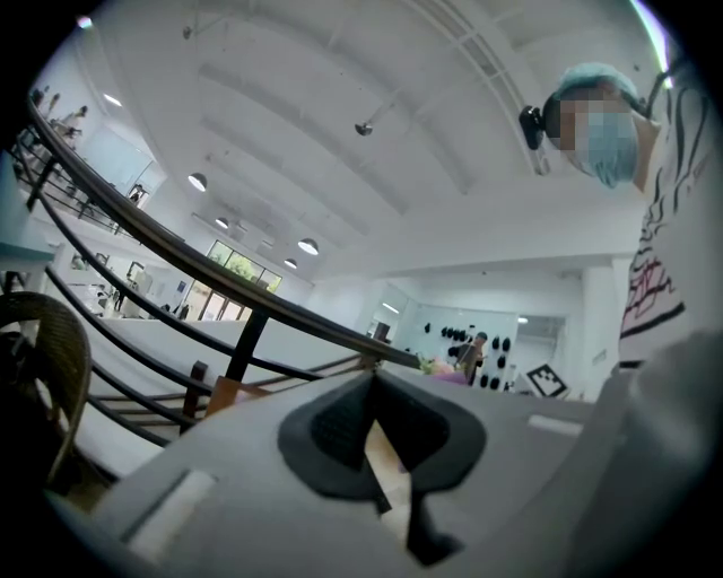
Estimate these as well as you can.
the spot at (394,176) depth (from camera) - 3.01 meters
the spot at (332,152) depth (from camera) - 2.79 meters
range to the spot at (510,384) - 3.01 meters
